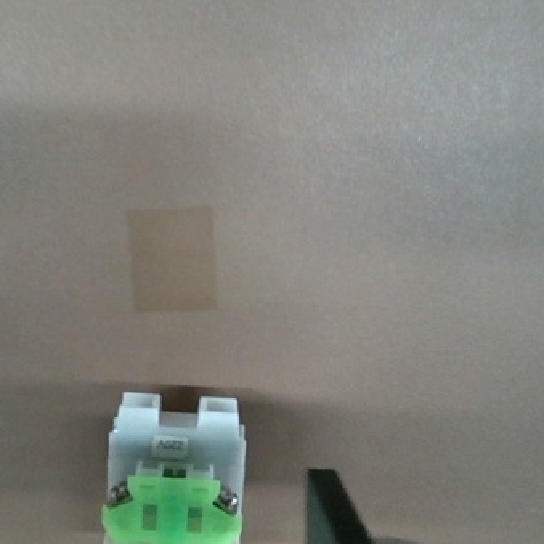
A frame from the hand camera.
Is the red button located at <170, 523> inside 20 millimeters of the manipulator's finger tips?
yes
